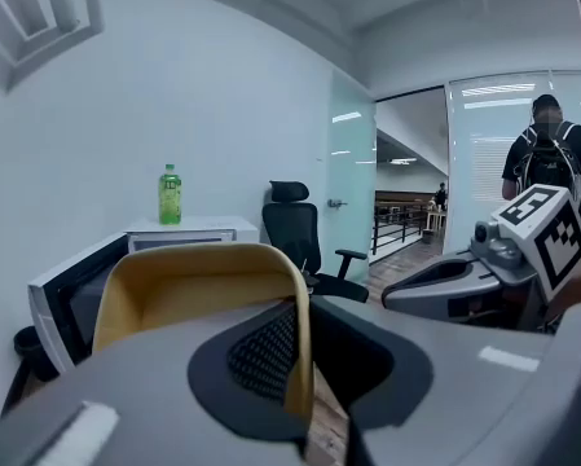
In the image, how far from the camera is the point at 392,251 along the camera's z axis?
133.25 inches

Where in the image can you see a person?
(551, 152)

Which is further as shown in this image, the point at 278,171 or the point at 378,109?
the point at 378,109

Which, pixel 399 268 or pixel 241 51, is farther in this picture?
pixel 399 268

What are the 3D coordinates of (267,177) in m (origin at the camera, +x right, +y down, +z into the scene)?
(-0.175, -0.401, 1.390)

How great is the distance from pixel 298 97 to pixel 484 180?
1948mm

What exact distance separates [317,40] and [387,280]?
314.7 cm

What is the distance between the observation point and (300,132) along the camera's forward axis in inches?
58.33

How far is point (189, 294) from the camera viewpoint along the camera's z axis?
145 millimetres

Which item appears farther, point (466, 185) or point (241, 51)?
point (466, 185)

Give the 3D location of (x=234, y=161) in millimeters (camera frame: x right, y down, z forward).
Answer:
(-376, -467, 1218)

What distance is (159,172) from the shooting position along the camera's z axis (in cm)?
96.6

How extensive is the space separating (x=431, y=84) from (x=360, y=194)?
5.029 ft

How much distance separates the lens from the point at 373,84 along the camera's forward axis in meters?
1.93

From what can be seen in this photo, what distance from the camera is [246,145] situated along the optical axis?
1.24 metres

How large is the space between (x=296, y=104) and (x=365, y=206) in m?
1.36

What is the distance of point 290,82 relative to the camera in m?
1.32

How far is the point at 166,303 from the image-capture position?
0.15 meters
